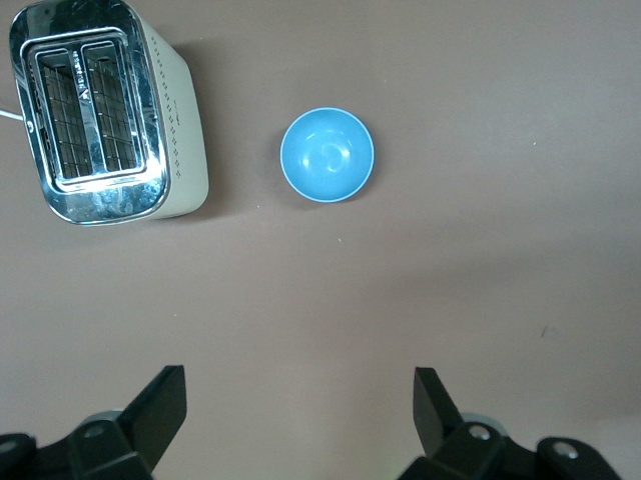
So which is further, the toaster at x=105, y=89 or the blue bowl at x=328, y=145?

blue bowl

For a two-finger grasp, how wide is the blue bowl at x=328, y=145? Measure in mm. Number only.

137

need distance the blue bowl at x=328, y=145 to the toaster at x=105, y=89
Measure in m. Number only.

0.298

